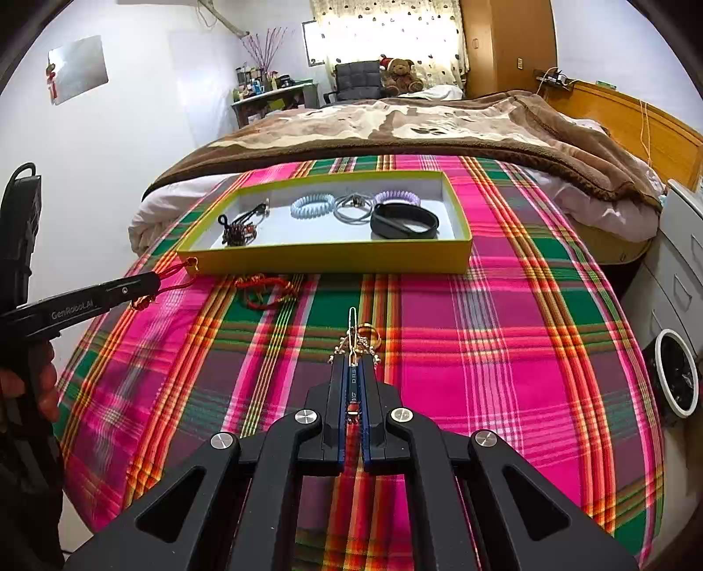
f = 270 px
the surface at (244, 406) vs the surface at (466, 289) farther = the surface at (466, 289)
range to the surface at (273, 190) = 13.1 inches
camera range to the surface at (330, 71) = 76.4 inches
